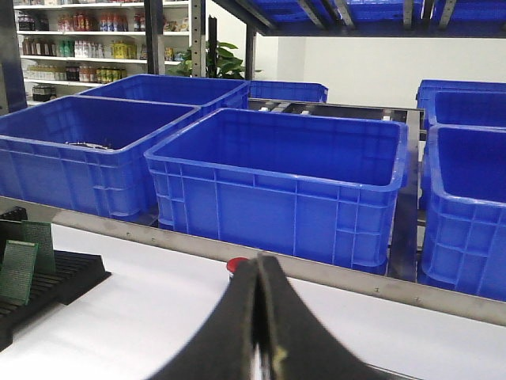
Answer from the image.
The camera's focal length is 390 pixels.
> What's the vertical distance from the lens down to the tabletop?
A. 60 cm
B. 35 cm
B.
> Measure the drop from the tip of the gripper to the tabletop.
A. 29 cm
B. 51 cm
A.
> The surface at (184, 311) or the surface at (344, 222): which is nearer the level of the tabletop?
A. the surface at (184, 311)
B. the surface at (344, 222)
A.
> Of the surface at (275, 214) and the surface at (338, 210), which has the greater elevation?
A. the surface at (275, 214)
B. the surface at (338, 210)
B.
